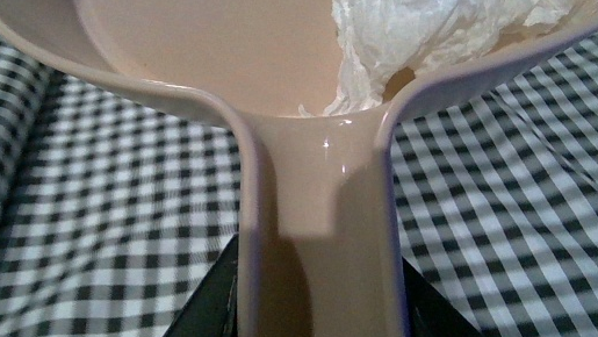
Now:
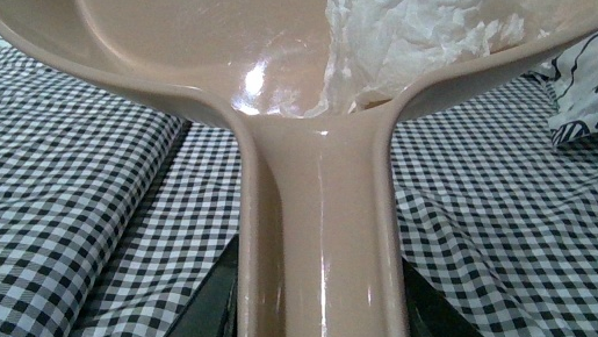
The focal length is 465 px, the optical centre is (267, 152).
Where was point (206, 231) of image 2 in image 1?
[134, 156]
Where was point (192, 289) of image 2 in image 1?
[128, 258]
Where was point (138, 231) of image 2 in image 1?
[34, 175]
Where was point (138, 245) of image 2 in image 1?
[38, 197]
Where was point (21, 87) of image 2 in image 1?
out of view
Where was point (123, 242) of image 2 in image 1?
[14, 196]
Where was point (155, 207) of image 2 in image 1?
[54, 132]
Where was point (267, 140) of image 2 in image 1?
moved
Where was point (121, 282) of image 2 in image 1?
[19, 264]
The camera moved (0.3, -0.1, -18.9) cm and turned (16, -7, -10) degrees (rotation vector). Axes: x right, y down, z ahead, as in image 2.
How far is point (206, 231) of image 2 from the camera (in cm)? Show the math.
Match in image 1: (134, 156)
Lens distortion: small
With the camera's turn undone = (134, 156) rotated by (-16, 7, 10) degrees = (180, 268)
Parallax in y = 268 - 231 = 37 px
Pixels from centre = 268 - 152 = 116 px
Depth = (focal length * move down - pixels from centre * move ahead) / parallax = (465 * (-0.1) - 116 * (-18.9)) / 37 = (-46.5 - (-2192.4)) / 37 = 2145.9 / 37 = 58.0 cm
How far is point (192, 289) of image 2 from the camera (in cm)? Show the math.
Match in image 1: (128, 258)
Lens distortion: small
With the camera's turn undone = (128, 258) rotated by (-16, 7, 10) degrees = (148, 377)
Parallax in y = 377 - 289 = 88 px
Pixels from centre = 377 - 152 = 225 px
Depth = (focal length * move down - pixels from centre * move ahead) / parallax = (465 * (-0.1) - 225 * (-18.9)) / 88 = (-46.5 - (-4252.5)) / 88 = 4206 / 88 = 47.8 cm
